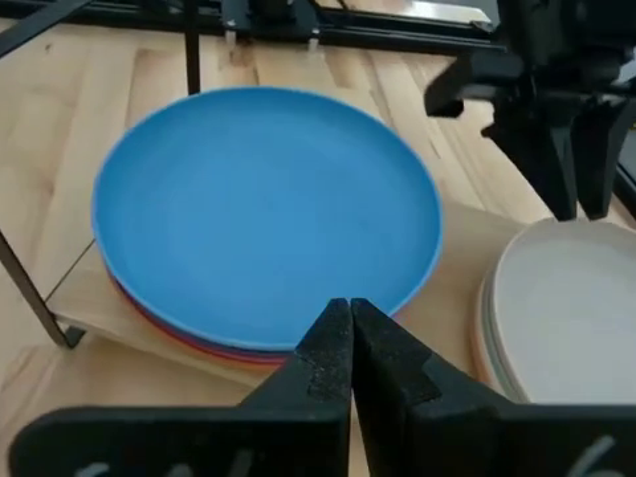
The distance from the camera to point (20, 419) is 23.5cm.
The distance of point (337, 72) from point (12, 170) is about 36.1cm.
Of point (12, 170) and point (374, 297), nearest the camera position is point (374, 297).
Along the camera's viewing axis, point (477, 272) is 31.4cm out.
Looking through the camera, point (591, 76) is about 24.8cm away.
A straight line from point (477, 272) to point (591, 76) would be 14.1cm long.
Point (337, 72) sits 52.9cm from the camera.
